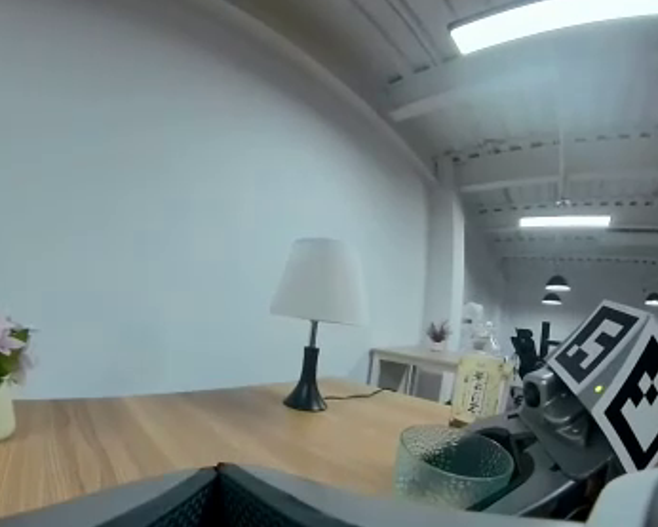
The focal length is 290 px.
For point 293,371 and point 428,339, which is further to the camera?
point 428,339

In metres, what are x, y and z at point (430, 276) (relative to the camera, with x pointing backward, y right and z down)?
(-3.184, 1.080, 0.122)

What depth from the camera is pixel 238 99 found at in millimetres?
1367

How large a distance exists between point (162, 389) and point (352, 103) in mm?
2221

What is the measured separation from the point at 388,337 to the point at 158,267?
1.971 metres

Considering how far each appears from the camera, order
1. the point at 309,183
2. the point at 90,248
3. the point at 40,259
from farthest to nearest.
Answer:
the point at 309,183, the point at 90,248, the point at 40,259

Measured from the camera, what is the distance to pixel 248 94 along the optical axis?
4.661ft

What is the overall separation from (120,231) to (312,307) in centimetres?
84.3

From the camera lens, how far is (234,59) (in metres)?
1.364

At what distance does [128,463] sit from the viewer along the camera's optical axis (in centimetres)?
22.1

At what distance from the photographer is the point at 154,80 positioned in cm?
102.0

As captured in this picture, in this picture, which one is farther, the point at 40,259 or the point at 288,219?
the point at 288,219

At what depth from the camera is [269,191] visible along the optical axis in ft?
4.872

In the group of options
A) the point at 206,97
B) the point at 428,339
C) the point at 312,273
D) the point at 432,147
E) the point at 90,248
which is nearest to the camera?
the point at 312,273

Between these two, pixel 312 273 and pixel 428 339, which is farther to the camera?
pixel 428 339

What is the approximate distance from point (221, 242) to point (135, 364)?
659mm

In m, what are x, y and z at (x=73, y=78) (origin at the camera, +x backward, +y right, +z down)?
(-0.748, -0.887, -0.790)

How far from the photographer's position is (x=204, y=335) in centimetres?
114.2

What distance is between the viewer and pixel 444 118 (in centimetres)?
281.8

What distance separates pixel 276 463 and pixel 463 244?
352.4cm

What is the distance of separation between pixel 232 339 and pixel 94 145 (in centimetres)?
103.4

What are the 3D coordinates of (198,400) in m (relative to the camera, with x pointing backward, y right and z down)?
(-0.494, -0.252, 0.279)

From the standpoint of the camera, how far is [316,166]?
70.91 inches
